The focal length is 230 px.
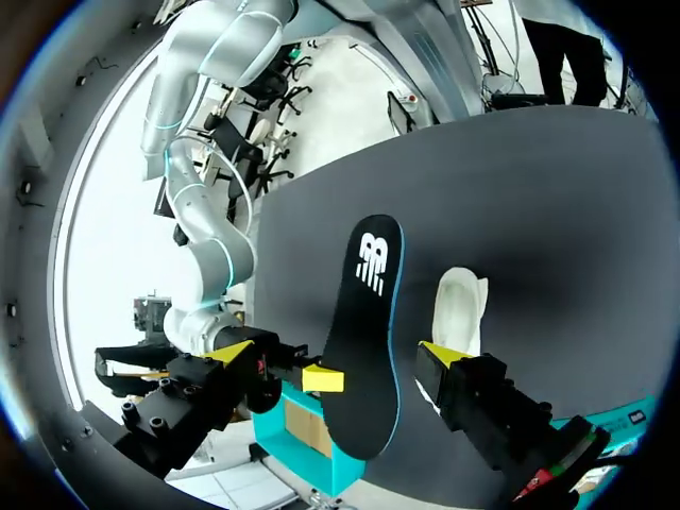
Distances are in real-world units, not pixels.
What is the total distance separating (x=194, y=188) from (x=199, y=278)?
201mm

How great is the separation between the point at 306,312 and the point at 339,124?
1.809m

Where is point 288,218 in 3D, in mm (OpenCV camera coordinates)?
(-175, -149, 771)

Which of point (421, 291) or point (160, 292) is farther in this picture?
point (160, 292)

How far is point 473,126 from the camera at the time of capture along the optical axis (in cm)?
37.1

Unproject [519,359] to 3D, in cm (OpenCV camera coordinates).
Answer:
(32.8, 18.0, 27.8)

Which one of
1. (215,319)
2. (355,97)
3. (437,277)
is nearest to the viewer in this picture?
(215,319)

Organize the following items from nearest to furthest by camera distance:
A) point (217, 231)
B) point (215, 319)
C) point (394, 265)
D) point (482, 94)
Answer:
point (394, 265), point (215, 319), point (217, 231), point (482, 94)

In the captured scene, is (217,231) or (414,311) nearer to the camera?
(217,231)

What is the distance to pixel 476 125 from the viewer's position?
36.6cm

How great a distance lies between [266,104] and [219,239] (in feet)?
8.949

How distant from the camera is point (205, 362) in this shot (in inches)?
2.91

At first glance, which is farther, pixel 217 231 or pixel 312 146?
pixel 312 146

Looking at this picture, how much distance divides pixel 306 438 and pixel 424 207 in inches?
31.13

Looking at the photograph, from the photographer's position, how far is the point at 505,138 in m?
0.322

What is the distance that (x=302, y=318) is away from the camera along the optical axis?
2.169ft

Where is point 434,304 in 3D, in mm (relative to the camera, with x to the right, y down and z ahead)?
(191, 87, 412)

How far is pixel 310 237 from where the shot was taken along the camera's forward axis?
67.7cm

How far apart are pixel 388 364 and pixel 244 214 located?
9.785ft

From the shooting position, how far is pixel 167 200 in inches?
85.19

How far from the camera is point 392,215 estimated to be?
19.62 inches

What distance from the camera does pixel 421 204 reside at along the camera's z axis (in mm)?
453

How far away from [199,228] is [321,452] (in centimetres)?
73.6
